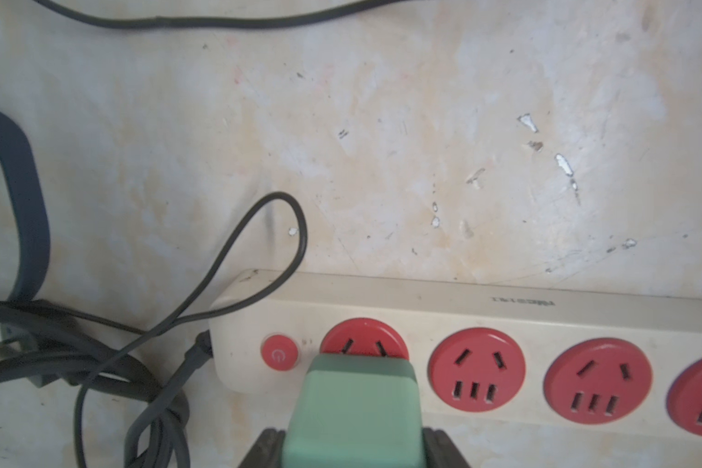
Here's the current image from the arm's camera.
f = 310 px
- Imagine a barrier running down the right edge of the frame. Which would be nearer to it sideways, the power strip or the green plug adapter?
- The power strip
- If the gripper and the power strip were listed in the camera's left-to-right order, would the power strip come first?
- No
